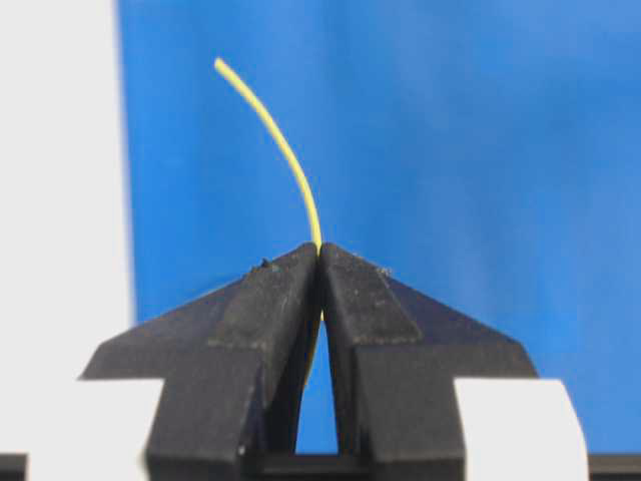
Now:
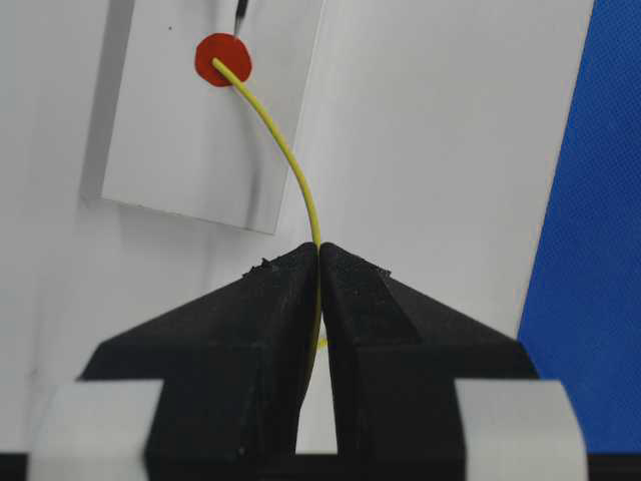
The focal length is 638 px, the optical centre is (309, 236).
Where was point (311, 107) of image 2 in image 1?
out of view
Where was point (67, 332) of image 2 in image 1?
out of view
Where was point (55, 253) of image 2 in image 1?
out of view
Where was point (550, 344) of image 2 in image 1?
hidden
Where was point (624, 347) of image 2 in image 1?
hidden
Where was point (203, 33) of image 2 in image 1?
out of view
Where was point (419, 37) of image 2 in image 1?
out of view
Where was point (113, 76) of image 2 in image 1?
out of view
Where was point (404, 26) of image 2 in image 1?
out of view
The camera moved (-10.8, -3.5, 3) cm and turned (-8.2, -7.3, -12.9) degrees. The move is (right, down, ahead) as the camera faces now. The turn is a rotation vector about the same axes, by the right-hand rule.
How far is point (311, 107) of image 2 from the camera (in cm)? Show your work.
In image 1: out of view, so can't triangulate
Depth: about 20.9 cm
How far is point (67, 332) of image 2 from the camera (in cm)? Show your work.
In image 1: out of view, so can't triangulate
Depth: about 20.9 cm
